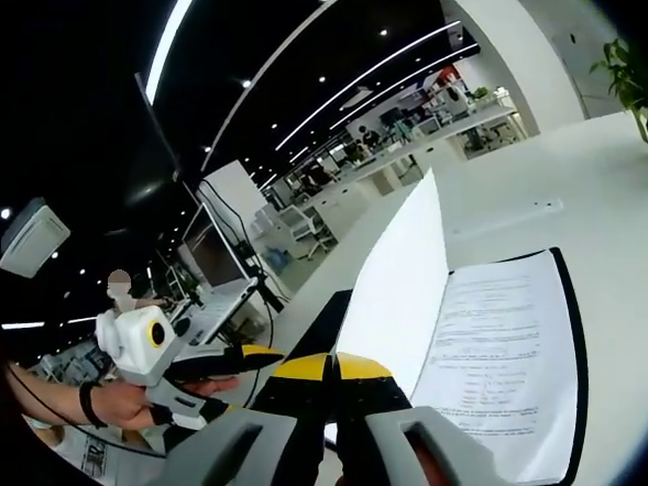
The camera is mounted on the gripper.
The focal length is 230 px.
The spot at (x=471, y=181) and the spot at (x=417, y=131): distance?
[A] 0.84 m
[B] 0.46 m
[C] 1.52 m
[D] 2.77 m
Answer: D
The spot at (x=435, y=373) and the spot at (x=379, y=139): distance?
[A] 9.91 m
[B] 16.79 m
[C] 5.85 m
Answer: C
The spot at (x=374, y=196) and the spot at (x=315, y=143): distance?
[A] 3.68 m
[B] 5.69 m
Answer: A
